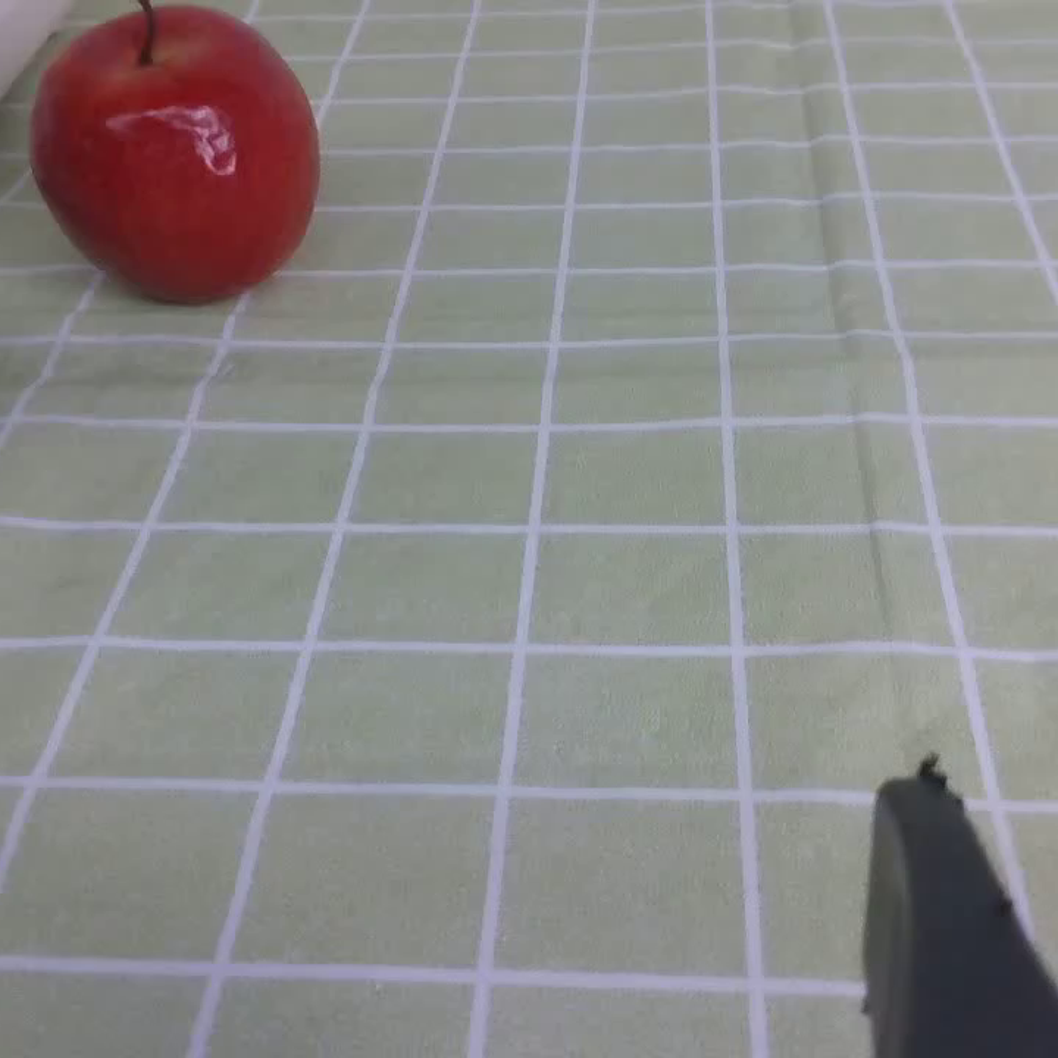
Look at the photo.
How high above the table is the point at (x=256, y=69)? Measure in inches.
2.4
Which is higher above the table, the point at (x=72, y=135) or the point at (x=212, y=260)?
point at (x=72, y=135)
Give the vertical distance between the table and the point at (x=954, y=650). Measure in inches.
0.0
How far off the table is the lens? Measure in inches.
8.5
